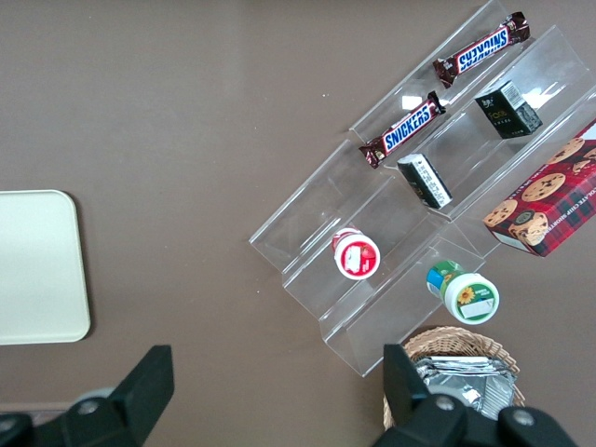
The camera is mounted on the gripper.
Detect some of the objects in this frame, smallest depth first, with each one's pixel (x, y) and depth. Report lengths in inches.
1. white green round container: [472, 299], 14.4 in
2. white red round container: [357, 256], 16.1 in
3. small black box: [416, 169], 16.7 in
4. small black box: [505, 107], 17.2 in
5. brown chocolate bar: [380, 147], 19.7 in
6. clear plastic organizer: [423, 79], 22.8 in
7. wicker basket: [440, 341], 24.5 in

